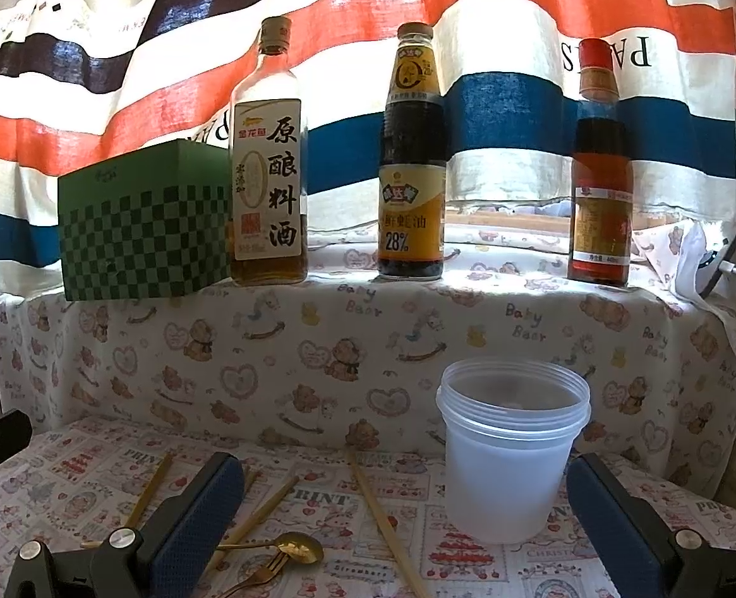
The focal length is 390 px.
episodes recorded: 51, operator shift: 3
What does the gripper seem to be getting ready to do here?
Possibly sorting utensils into a tub
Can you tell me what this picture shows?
A gripper's two dark fingers reach over a table with a patterned cloth, where a gold spoon, a gold fork, some wooden sticks and an open translucent tub sit below a ledge holding three bottles and a green checkered box.
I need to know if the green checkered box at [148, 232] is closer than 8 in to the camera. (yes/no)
No.
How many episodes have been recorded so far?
51 episodes
